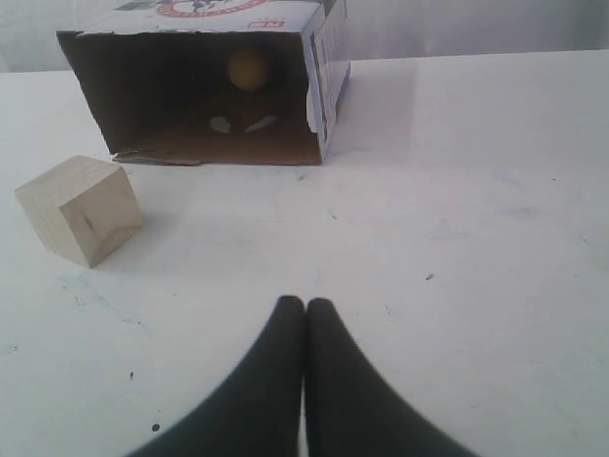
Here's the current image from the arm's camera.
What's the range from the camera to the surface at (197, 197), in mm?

460 mm

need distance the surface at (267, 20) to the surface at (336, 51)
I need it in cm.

12.3 cm

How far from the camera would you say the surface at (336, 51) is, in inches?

21.0 in

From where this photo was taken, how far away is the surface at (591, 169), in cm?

42.3 cm

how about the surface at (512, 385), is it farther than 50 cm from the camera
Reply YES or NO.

NO

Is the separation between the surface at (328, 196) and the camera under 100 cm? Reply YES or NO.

YES

